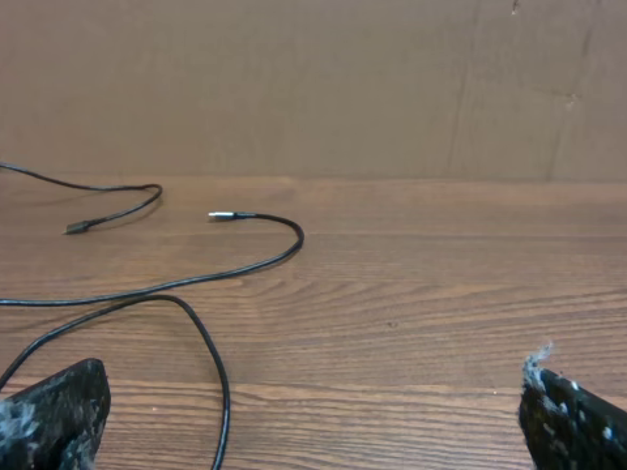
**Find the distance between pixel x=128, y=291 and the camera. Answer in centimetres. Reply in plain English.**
Roughly 39.1 cm.

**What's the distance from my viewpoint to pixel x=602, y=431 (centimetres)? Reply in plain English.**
6.9 cm from the camera.

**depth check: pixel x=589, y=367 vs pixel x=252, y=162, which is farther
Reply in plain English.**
That's pixel x=252, y=162.

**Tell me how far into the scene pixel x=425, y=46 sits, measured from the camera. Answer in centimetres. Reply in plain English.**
Somewhere near 53.1 cm.

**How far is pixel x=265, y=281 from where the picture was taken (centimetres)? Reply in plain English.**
Roughly 40.3 cm from the viewpoint.

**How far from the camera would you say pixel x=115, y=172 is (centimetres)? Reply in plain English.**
I'd estimate 63.6 cm.

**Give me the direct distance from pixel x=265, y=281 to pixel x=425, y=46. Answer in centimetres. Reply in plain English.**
36.1 cm

